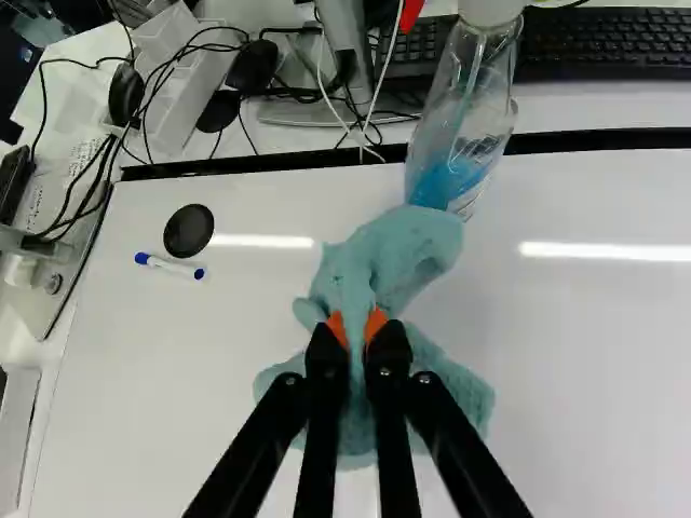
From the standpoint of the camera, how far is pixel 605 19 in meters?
0.315

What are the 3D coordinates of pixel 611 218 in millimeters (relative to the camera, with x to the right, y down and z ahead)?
(289, -56, 284)

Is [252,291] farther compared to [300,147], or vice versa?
[300,147]

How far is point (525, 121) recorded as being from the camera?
328 mm

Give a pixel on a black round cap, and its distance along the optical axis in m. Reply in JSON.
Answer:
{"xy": [189, 231], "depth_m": 0.397}

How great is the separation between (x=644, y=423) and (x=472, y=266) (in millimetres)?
216

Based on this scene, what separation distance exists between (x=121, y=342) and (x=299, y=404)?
41.2cm

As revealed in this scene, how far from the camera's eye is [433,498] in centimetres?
25.3

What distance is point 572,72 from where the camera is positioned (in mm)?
320

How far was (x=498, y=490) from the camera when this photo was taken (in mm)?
79

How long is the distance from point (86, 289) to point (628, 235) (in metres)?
0.753

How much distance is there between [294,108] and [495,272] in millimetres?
374

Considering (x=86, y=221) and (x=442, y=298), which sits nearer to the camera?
(x=442, y=298)

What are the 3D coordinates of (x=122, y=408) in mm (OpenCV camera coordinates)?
(-319, 193, 344)

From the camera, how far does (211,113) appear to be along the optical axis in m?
0.438

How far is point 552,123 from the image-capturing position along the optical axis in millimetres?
321

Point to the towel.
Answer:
(395, 253)

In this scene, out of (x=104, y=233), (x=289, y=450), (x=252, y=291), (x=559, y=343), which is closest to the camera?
(x=559, y=343)

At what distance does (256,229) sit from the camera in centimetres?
37.5

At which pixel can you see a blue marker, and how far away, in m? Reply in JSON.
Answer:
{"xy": [168, 267], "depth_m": 0.378}
